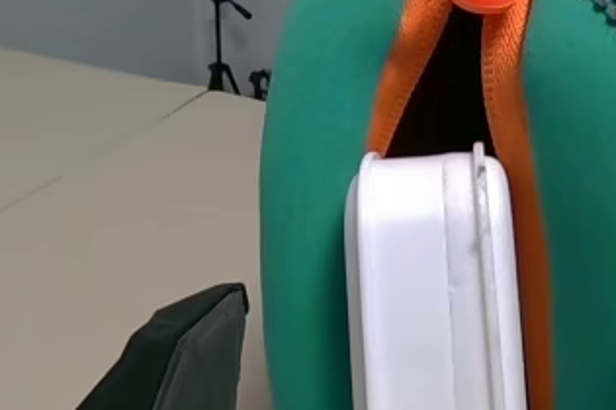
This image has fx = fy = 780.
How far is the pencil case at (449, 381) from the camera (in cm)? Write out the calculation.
Real size: about 2.8 cm
Endpoints: (352, 388), (522, 377)
Size in pixels = sqrt((522 - 352)^2 + (388 - 377)^2) = 170 px
Distance = focal length * real size / size in pixels = 780 * 2.8 / 170 = 12.8 cm
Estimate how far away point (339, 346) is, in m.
0.141
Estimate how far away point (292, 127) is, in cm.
14.0
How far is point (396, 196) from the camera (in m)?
0.127
